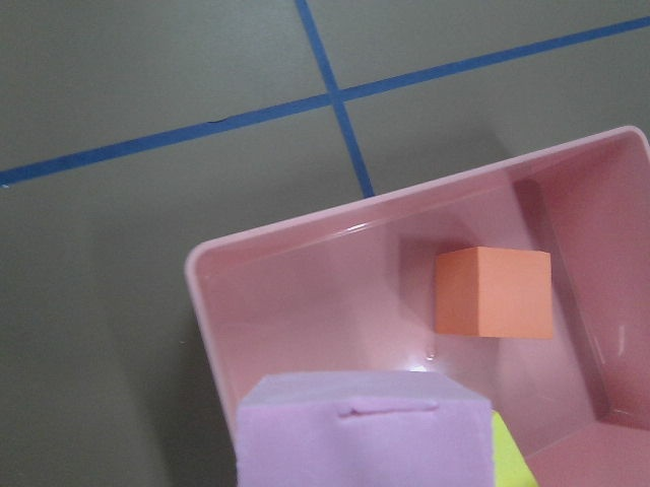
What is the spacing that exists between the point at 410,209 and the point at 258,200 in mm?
118

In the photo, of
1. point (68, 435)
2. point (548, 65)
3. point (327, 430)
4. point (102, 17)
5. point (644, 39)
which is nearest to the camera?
point (327, 430)

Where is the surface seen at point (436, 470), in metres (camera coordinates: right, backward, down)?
(0.027, -0.114, 0.054)

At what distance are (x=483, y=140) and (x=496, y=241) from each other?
90 mm

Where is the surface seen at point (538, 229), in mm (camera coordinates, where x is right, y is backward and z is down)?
(185, -408, -14)

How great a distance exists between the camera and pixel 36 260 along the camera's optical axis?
309mm

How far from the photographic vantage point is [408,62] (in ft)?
1.31

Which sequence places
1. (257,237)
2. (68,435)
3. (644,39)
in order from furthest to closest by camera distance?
(644,39), (68,435), (257,237)

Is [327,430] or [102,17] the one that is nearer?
[327,430]

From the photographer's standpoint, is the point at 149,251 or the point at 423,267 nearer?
the point at 149,251

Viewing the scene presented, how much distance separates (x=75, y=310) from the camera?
0.31 metres

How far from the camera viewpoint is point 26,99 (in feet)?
1.04

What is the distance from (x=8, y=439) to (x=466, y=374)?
321mm

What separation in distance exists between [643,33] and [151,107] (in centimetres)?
48.4

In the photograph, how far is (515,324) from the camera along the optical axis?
1.061ft

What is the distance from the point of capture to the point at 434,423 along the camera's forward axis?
115 mm

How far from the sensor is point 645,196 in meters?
0.33

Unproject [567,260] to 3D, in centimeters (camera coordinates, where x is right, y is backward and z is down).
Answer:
(20.8, -40.5, 1.3)

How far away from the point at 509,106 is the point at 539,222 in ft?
0.35

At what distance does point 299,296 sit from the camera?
348mm

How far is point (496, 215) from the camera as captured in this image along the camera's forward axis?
400mm

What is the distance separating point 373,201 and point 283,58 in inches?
6.45

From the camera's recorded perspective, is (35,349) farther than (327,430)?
Yes
